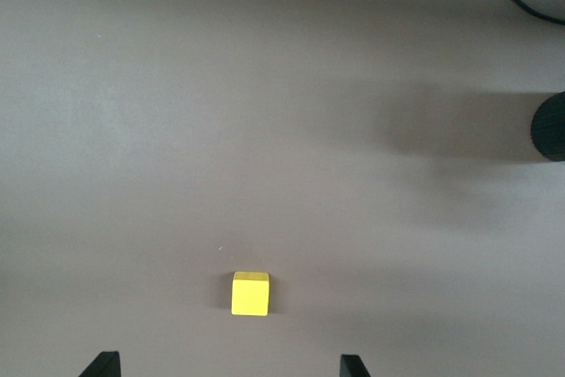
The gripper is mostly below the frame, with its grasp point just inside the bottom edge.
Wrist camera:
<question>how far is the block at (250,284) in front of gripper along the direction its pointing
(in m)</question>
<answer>Approximately 0.332 meters</answer>
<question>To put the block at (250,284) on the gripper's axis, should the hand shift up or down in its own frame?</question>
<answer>Down</answer>
